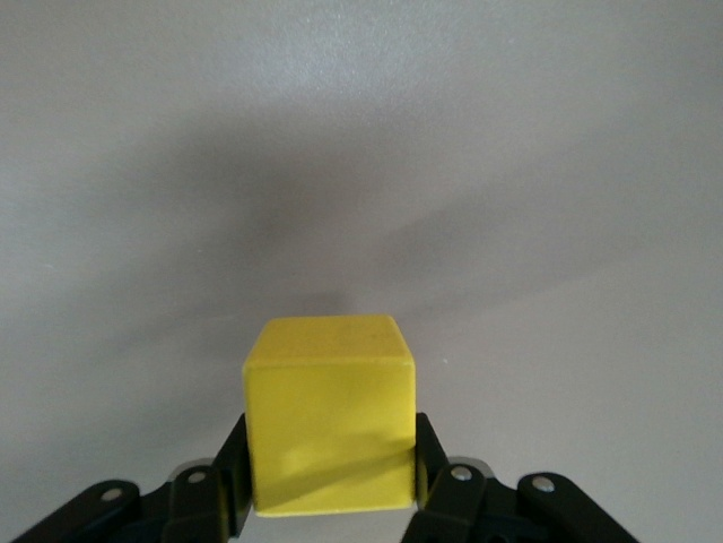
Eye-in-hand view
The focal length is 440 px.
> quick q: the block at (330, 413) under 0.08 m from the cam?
No
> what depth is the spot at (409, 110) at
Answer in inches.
8.0 in
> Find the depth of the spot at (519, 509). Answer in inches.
4.1 in
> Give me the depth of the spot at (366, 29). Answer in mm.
189 mm
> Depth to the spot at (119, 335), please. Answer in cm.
22.7 cm
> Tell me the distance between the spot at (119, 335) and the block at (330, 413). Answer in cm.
15.5 cm
